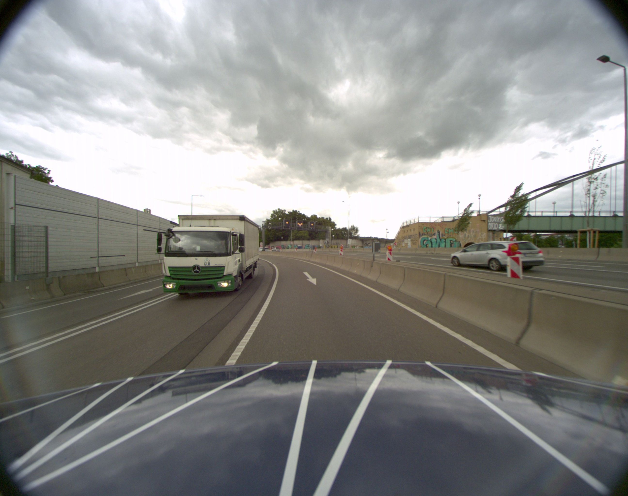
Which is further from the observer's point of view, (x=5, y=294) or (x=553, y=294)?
(x=5, y=294)

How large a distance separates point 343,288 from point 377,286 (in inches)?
52.5

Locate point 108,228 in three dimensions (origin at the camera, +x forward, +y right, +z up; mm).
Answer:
(13585, -12748, 1325)

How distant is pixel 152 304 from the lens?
761 cm

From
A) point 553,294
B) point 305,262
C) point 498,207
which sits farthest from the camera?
point 498,207

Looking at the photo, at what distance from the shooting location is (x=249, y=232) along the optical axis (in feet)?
34.0

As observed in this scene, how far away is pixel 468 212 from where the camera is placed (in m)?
27.0

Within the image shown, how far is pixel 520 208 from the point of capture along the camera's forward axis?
19899 millimetres

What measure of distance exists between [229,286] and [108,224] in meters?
11.8

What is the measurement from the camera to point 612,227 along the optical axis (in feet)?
104

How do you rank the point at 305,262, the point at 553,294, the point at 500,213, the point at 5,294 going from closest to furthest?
the point at 553,294, the point at 5,294, the point at 305,262, the point at 500,213

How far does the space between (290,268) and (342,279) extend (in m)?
6.92

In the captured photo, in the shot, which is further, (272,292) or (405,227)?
(405,227)

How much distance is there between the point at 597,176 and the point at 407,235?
2287 centimetres

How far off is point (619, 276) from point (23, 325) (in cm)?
1994

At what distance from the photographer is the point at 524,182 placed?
19883mm

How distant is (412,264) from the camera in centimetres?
1644

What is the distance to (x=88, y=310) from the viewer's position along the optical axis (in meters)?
7.24

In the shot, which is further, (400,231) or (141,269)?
(400,231)

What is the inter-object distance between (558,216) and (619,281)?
113 ft

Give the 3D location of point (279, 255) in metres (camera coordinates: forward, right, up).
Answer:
(39.96, -6.44, -0.86)

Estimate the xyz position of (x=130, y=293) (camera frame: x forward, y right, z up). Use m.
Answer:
(10.09, -8.44, -1.96)

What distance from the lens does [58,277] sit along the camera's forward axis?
34.4 ft
